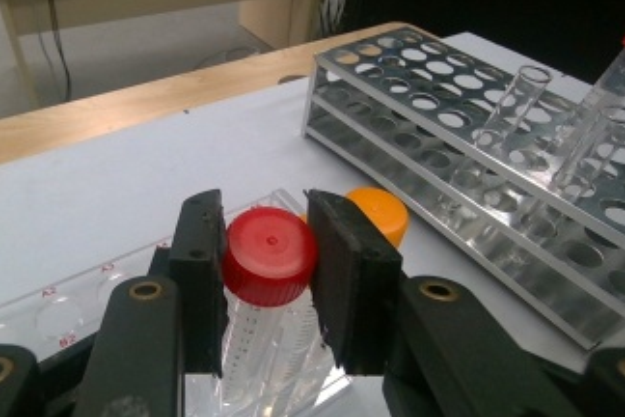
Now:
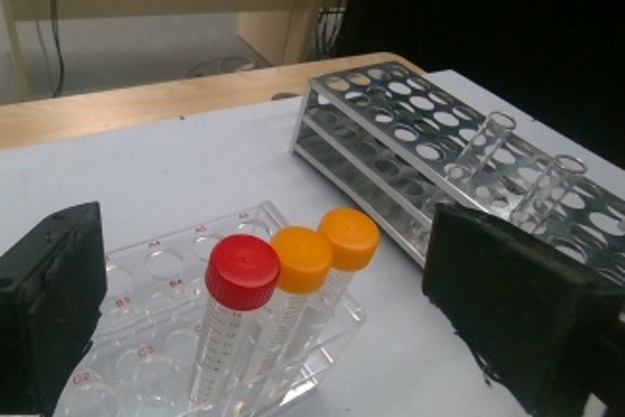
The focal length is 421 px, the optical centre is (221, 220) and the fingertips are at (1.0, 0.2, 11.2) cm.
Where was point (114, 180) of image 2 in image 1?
[119, 183]
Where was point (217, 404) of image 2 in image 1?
[244, 413]
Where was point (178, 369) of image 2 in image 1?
[195, 382]
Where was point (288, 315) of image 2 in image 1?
[313, 312]
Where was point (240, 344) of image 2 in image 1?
[263, 348]
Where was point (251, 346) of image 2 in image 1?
[275, 349]
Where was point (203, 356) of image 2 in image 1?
[223, 365]
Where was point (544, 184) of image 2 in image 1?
[587, 141]
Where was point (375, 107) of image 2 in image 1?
[388, 77]
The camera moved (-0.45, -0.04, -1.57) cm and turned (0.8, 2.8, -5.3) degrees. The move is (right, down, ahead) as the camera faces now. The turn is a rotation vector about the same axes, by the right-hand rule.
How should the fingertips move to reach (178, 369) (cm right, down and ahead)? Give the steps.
Match in image 1: (195, 382)
Lens distortion: small
Corrected for the turn = (195, 382) rotated by (-0.8, -2.8, 5.3) degrees = (159, 386)
Parallax in x = 159 - 178 = -19 px
Pixels from centre = 159 - 221 = -62 px
Depth = (focal length * move right - pixels from centre * move ahead) / parallax = (421 * (-0.45) - (-62) * (-1.57)) / (-19) = (-189.45 - 97.34) / (-19) = -286.79 / (-19) = 15.1 cm
Right of the camera = (x - centre x) * depth / focal length = (178 - 221) * 15.1 / 421 = -1.5 cm
Down from the camera = (y - centre y) * depth / focal length = (369 - 220) * 15.1 / 421 = 5.3 cm
From the fingertips = (right, down, depth) - fingertips = (-1.5, 5.3, 15.1) - (1.0, 0.2, 11.2) = (-2.5, 5.1, 3.9) cm
If I closed now, would that point be between the fingertips? no
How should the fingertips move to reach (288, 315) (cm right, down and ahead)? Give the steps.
Match in image 1: (313, 312)
Lens distortion: small
Corrected for the turn = (313, 312) rotated by (-0.8, -2.8, 5.3) degrees = (283, 324)
Parallax in y = 324 - 315 = 9 px, too small to triangulate
Depth by eye ≈ 14.6 cm
Right of the camera = (x - centre x) * depth / focal length = (288 - 221) * 14.6 / 421 = 2.3 cm
Down from the camera = (y - centre y) * depth / focal length = (315 - 220) * 14.6 / 421 = 3.3 cm
From the fingertips = (right, down, depth) - fingertips = (2.3, 3.3, 14.6) - (1.0, 0.2, 11.2) = (1.3, 3.1, 3.4) cm
If I closed now, would that point be between the fingertips? no
